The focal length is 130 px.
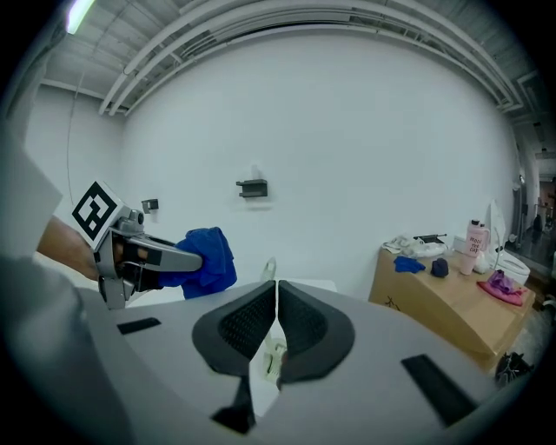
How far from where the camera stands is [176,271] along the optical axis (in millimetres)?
151

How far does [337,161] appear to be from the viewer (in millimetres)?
668

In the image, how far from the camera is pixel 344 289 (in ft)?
2.58

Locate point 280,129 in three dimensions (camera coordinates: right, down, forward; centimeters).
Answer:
(0.6, -56.0, 69.3)

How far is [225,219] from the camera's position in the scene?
861 mm

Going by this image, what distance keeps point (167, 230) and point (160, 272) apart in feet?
4.07

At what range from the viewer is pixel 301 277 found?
82.6 centimetres

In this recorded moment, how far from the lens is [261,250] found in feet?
2.78

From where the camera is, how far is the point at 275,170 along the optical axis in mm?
743

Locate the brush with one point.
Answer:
(270, 266)

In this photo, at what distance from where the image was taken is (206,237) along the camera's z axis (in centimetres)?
18.2

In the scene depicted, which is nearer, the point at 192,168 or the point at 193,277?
the point at 193,277

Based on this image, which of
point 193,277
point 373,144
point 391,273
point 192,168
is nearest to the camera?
point 193,277

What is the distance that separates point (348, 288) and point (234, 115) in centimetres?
141.2

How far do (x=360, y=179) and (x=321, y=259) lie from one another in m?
0.53

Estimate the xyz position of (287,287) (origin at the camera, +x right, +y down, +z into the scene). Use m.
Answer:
(0.006, 0.050, 0.094)

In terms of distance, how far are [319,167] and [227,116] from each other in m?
0.73

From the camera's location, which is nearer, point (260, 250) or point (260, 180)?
point (260, 180)
